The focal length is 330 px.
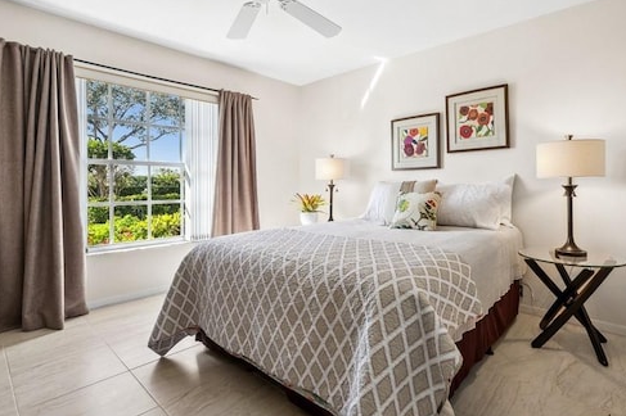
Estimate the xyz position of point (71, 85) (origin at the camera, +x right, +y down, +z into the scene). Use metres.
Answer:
(-1.96, -1.02, 2.85)

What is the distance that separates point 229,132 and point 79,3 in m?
1.62

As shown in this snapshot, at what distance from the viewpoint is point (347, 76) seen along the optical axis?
13.0 ft

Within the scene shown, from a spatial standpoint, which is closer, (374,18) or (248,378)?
(248,378)

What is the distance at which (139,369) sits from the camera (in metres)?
2.10

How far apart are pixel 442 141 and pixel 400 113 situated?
1.97ft

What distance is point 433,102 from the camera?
3.15 meters

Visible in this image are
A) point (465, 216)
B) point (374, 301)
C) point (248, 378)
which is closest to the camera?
point (374, 301)

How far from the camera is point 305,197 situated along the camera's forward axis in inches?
166

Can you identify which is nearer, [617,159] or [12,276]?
[617,159]

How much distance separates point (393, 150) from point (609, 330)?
2.33m

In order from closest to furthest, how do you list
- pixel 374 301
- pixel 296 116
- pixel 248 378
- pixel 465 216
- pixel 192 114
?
pixel 374 301 < pixel 248 378 < pixel 465 216 < pixel 192 114 < pixel 296 116

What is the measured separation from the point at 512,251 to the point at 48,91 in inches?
147

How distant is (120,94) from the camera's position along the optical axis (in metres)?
3.29

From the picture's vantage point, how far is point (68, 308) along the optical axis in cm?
291

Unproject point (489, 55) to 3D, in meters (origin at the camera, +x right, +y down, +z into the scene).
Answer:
(1.58, -1.36, 2.73)

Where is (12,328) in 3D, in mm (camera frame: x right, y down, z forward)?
(-2208, 876, 2751)

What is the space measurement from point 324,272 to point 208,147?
9.06ft

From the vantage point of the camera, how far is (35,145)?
271 cm

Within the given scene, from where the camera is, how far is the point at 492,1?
228cm

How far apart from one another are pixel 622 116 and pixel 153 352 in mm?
3562

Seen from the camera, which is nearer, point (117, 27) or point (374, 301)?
point (374, 301)

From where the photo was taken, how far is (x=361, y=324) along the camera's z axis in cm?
132
